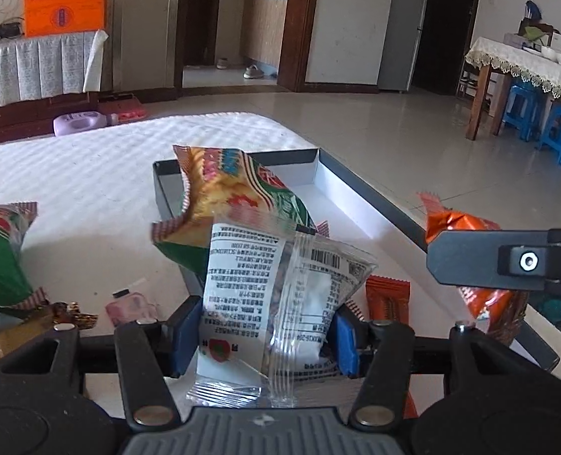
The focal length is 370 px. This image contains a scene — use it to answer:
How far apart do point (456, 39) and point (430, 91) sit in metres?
0.695

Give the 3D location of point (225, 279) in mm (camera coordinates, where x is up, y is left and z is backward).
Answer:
(-19, 20, -132)

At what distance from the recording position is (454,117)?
9.333ft

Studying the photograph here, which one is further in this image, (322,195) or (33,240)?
(322,195)

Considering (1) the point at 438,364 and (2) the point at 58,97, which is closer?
(1) the point at 438,364

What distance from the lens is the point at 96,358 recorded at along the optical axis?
0.272ft

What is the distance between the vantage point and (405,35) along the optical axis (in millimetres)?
2903

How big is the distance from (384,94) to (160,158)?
10.069 feet

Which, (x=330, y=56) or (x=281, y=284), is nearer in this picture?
(x=281, y=284)

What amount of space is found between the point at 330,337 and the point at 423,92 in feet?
13.247

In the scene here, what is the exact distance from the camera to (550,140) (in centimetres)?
254.5

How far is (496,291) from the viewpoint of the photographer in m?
0.107

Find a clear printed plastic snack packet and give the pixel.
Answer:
(281,298)

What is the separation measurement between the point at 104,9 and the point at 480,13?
11.970 ft

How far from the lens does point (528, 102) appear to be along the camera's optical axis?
8.663ft

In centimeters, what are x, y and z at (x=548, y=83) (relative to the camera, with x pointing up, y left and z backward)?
(83.4, -161.6, -166.0)

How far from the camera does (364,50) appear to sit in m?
2.772

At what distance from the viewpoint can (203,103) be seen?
220.3 centimetres
